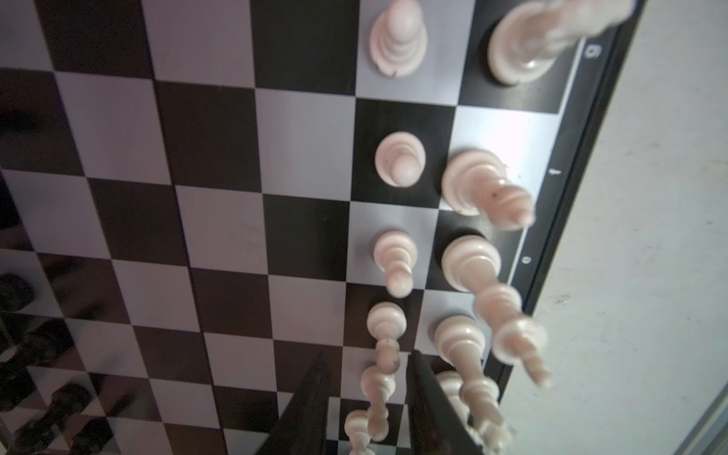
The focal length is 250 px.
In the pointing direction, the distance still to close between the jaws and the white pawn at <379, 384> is 0.01 m.
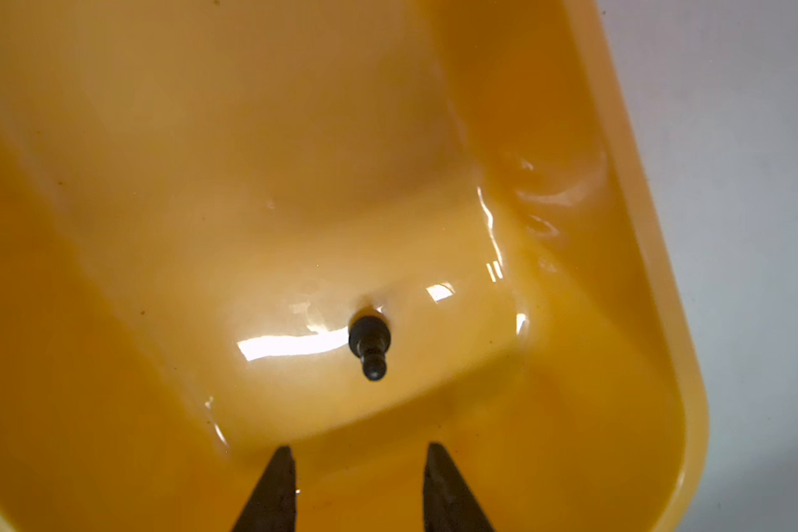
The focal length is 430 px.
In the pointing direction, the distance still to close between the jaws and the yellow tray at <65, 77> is 0.08 m.
